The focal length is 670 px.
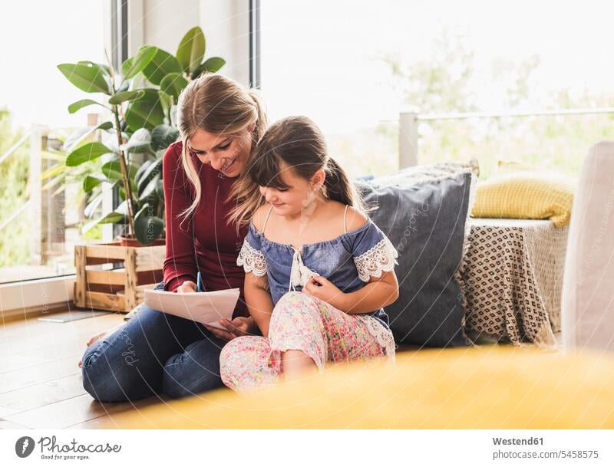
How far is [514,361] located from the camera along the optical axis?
1300 mm

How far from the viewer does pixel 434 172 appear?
1.62 m

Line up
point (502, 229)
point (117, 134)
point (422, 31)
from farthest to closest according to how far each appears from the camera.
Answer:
point (117, 134) > point (502, 229) > point (422, 31)

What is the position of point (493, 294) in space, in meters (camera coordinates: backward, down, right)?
(-1.53, 0.14, 0.43)

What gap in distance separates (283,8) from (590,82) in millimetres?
554

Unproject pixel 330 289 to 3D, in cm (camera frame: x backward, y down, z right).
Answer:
(-101, 8, 3)

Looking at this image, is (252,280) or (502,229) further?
(502,229)

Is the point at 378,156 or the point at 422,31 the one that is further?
the point at 378,156

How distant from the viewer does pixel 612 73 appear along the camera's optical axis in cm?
118

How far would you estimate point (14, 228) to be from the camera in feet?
5.09

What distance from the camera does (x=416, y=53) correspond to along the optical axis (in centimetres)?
105

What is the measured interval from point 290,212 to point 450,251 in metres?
0.60

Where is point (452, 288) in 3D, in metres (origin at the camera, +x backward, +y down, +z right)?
(-1.50, 0.12, 0.32)

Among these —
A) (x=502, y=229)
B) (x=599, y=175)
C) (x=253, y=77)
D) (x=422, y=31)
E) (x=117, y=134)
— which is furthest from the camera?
(x=117, y=134)

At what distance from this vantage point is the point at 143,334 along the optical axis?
1154 millimetres

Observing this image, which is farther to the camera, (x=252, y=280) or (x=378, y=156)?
(x=378, y=156)

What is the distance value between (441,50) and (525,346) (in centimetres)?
70

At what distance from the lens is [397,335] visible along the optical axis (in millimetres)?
1511

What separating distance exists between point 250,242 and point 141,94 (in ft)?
3.15

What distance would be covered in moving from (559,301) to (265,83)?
37.5 inches

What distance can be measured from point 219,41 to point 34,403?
47.6 inches

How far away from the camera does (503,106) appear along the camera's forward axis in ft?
4.14

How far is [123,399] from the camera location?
112 centimetres
